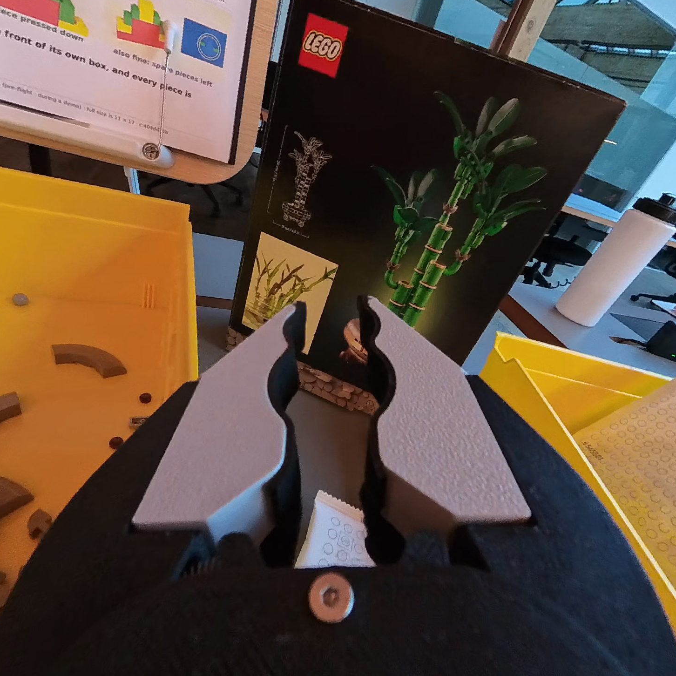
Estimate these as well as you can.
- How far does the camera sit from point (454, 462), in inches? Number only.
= 2.9
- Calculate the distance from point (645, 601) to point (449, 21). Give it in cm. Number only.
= 479.2
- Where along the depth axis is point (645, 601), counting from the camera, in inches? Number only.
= 2.1
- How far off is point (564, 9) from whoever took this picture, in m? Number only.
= 3.694
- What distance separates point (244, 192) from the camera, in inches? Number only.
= 111.3
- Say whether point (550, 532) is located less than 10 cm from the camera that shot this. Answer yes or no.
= yes
